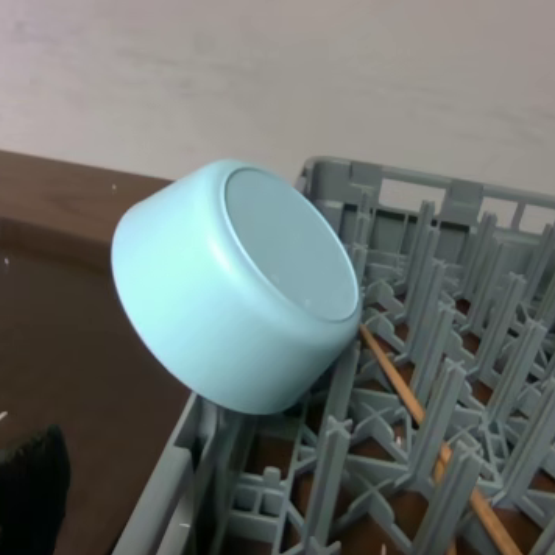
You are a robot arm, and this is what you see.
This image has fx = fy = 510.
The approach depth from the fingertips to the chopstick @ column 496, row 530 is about 4 inches.
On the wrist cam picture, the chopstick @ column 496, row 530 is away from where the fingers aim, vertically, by 5 inches down.
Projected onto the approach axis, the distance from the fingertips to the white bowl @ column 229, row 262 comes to 4 inches.
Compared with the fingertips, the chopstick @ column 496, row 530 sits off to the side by 3 inches right.
